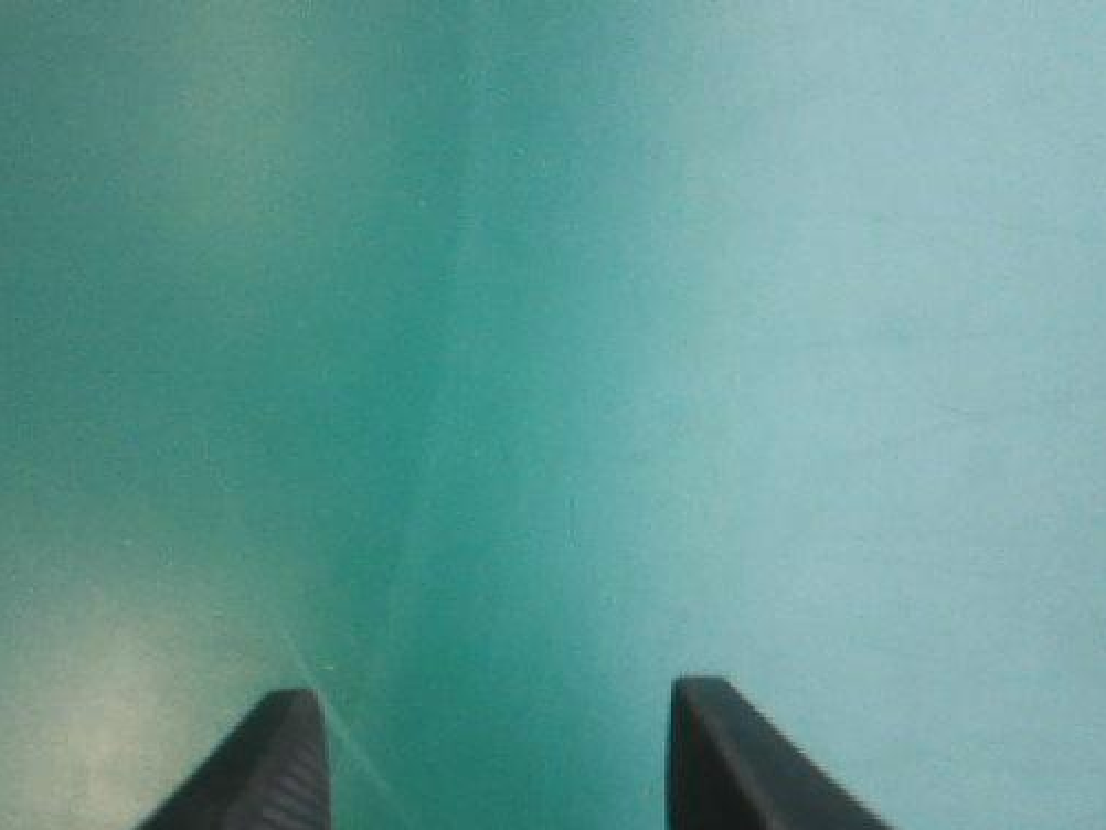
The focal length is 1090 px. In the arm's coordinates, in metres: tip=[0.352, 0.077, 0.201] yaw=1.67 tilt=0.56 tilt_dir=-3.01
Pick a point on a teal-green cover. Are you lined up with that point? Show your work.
Teal-green cover: pixel (780, 334)
Where the gripper would land: (506, 725)
Error right in the picture ≈ 0.067 m
Error up in the picture ≈ 0.088 m
Picture right, in the arm's axes = (cos(yaw), sin(yaw)) = (cos(1.67), sin(1.67)) = (-0.099, 0.995)
Picture up, in the arm's axes = (-sin(yaw), cos(yaw)) = (-0.995, -0.099)
Move = error right × picture right + error up × picture up = 0.067 × (-0.099, 0.995) + 0.088 × (-0.995, -0.099) = (-0.094, 0.058) m
New position = tip + move = (0.352, 0.077) + (-0.094, 0.058) = (0.258, 0.135) m
Distance to move = √((-0.094)² + 0.058²) = 0.110 m
Lined up (within 0.02 m)? 0.110 ≥ 0.02, so no
